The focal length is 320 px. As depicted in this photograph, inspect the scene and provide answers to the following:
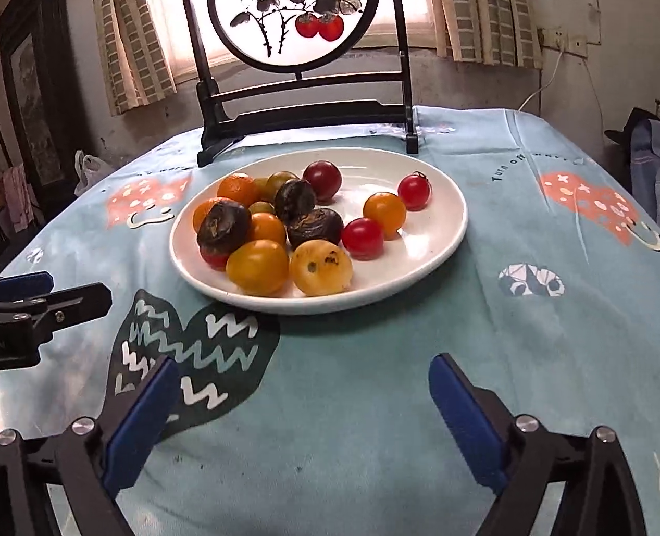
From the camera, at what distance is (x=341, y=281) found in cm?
19.3

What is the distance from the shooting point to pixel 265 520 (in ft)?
0.366

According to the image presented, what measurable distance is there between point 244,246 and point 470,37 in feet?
2.847

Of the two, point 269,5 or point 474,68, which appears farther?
point 474,68

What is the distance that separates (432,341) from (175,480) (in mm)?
165

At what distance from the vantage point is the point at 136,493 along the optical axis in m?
0.117

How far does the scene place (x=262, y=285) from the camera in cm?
20.7

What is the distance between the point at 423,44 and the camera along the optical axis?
0.832 m

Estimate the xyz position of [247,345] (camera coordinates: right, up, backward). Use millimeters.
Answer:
(-51, -48, -190)

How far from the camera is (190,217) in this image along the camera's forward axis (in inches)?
11.17

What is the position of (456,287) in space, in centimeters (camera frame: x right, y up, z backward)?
(8.8, -1.4, -21.1)

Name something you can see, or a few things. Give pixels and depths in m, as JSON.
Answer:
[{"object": "black-framed round painted screen", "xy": [296, 34], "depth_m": 0.401}, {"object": "white oval plate", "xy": [436, 237], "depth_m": 0.245}]

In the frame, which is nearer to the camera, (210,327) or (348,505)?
(348,505)

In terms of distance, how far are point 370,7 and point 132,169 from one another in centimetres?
52.8

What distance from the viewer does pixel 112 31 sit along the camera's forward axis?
2.388 feet

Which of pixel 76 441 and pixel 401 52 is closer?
pixel 76 441

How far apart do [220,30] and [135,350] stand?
1.746ft

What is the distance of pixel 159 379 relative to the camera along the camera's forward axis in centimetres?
8.8
